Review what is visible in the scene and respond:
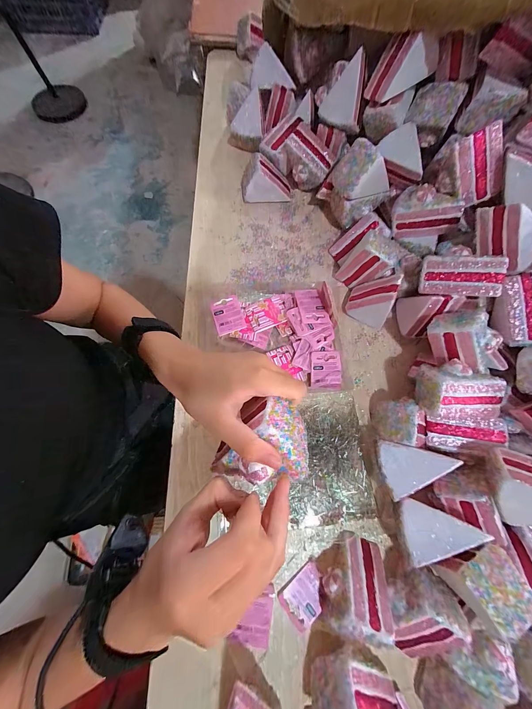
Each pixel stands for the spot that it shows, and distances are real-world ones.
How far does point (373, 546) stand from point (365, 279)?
36.2 centimetres

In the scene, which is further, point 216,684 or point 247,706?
point 216,684

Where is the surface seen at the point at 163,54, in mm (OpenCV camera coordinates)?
(-656, -1914, 1521)

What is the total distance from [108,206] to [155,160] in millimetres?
422

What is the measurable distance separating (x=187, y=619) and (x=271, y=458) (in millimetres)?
96

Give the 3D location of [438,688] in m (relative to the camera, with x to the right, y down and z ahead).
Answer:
(0.179, 0.348, 0.292)

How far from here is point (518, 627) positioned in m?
0.259

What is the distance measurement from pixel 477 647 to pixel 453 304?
370mm

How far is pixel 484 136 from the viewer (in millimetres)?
302

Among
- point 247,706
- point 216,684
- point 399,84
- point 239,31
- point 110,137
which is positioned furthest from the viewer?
point 110,137

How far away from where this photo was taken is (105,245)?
4.097 ft

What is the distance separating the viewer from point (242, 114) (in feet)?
1.511

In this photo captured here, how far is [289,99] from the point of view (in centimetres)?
42.8

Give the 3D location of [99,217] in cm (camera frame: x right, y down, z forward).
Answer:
(-87.5, -72.0, 128.4)

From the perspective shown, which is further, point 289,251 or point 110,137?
point 110,137

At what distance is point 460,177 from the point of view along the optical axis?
0.333 meters

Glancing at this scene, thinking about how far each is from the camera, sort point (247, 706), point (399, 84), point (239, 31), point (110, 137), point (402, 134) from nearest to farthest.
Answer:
point (247, 706), point (399, 84), point (402, 134), point (239, 31), point (110, 137)

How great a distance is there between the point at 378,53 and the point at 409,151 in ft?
0.446

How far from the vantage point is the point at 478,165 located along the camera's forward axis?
0.323 metres

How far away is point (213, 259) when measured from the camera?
1.434 ft

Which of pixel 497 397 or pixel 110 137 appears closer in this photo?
pixel 497 397

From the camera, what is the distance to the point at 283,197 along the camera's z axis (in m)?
0.459

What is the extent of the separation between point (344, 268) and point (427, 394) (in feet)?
0.713
